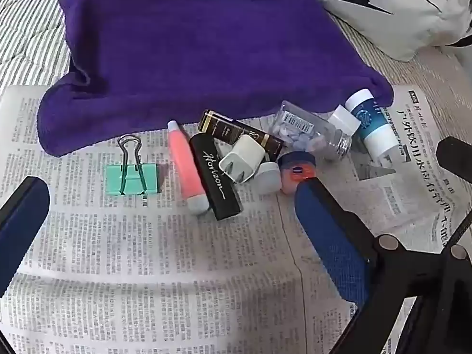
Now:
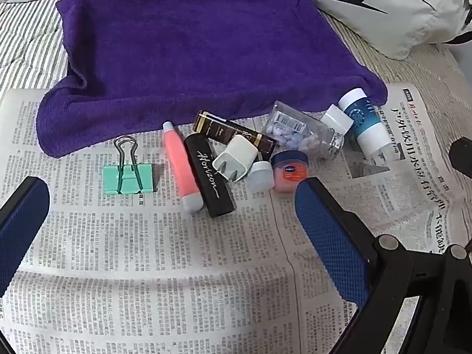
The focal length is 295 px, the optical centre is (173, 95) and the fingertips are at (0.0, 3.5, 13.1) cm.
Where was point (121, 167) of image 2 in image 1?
[124, 167]
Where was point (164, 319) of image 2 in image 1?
[168, 325]
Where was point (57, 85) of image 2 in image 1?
[59, 82]
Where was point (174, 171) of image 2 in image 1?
[179, 171]
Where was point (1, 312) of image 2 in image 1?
out of view
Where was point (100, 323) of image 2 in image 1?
[102, 328]
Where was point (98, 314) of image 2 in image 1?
[99, 319]
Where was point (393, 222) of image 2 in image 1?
[400, 226]
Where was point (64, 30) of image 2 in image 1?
[67, 26]
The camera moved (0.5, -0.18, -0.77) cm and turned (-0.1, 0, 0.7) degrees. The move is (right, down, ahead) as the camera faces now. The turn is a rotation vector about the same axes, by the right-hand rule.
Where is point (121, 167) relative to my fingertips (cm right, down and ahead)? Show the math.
Match in image 1: (124, 167)
Lens distortion: small
With the camera's turn undone = (124, 167) rotated by (0.1, 0, -0.7) degrees = (125, 167)
Disparity in x = 125 − 121 = 4 px, too small to triangulate
Estimated depth ≈ 24.5 cm
Right of the camera ≈ -4.5 cm
Down from the camera ≈ 6.1 cm
From the fingertips = (right, down, depth) − fingertips = (-4.5, 6.1, 24.5) − (0.0, 3.5, 13.1) = (-4.5, 2.6, 11.4) cm
Between the fingers? no
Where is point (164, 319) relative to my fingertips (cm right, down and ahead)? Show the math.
Match in image 1: (168, 325)
Lens distortion: too large to triangulate
Estimated depth ≈ 16.7 cm
Right of the camera ≈ -0.6 cm
Down from the camera ≈ 16.1 cm
From the fingertips = (right, down, depth) − fingertips = (-0.6, 16.1, 16.7) − (0.0, 3.5, 13.1) = (-0.6, 12.6, 3.6) cm
Between the fingers? no
